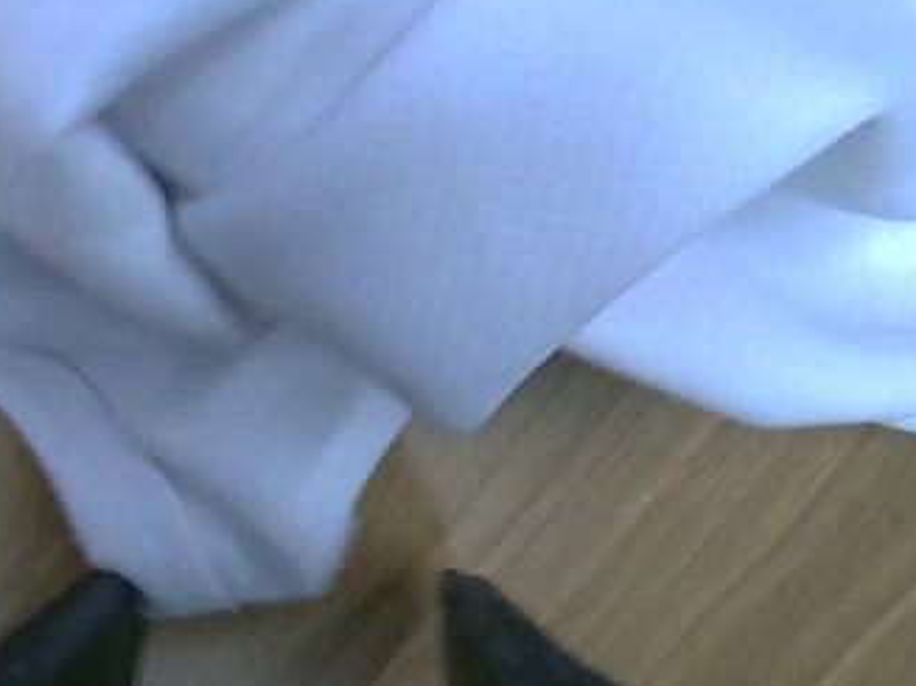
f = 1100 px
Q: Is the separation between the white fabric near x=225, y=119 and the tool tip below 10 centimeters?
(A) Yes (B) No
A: A
